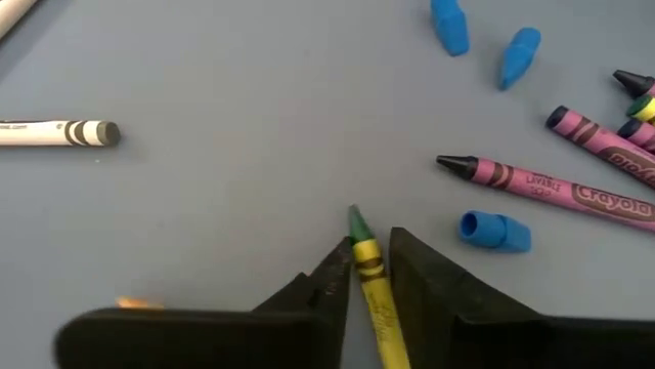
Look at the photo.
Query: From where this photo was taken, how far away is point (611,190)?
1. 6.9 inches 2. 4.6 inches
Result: 2
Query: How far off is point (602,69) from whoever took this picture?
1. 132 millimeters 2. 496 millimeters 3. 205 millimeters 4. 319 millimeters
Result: 1
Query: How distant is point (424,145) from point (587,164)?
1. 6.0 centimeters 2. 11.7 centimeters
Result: 1
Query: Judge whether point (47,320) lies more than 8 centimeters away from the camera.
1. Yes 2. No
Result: 1
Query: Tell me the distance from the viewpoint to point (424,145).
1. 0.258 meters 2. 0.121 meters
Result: 2
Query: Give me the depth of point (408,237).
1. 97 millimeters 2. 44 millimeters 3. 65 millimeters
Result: 1
